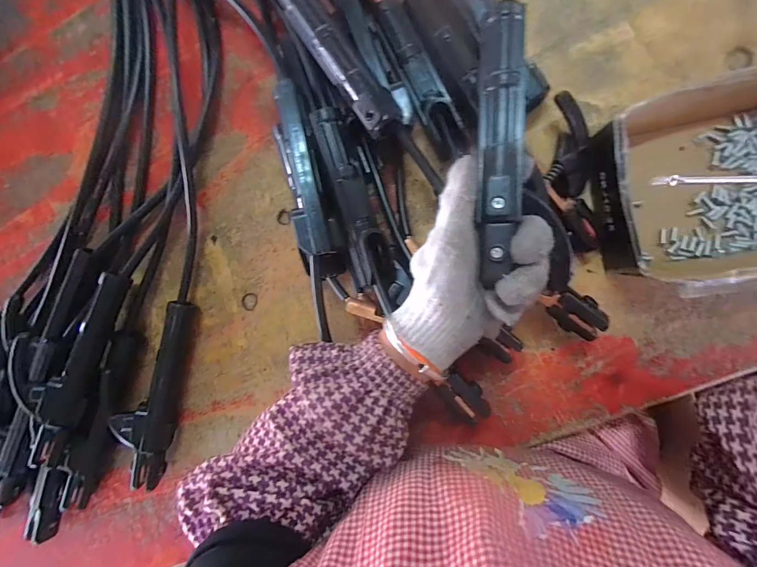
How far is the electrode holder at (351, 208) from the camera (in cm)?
31.7
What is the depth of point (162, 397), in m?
0.362
